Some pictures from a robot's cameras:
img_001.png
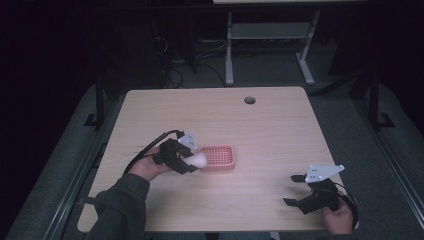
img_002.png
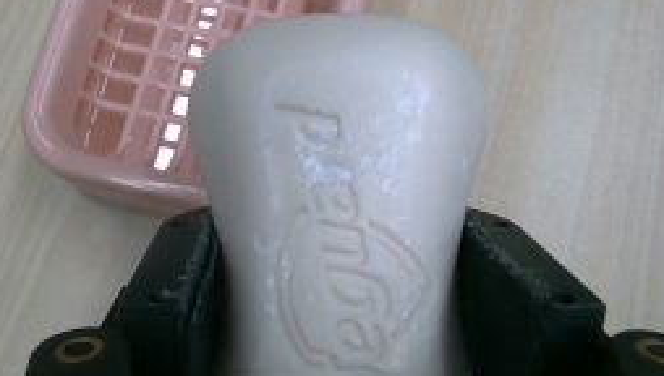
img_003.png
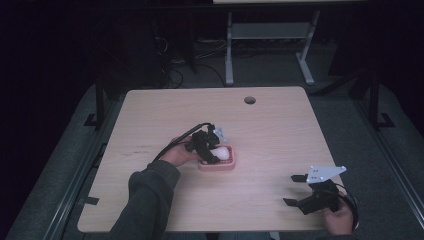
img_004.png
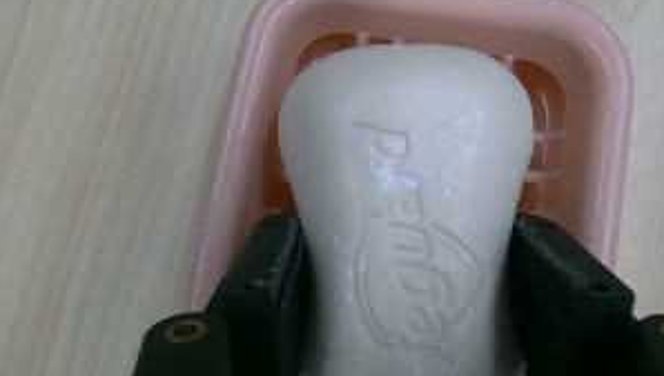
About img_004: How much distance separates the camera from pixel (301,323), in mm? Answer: 81 millimetres.
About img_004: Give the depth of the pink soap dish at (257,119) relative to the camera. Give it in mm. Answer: 108 millimetres.
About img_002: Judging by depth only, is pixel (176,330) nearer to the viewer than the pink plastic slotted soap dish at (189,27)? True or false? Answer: True.
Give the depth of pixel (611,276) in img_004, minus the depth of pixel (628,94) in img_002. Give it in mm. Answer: -123 millimetres.
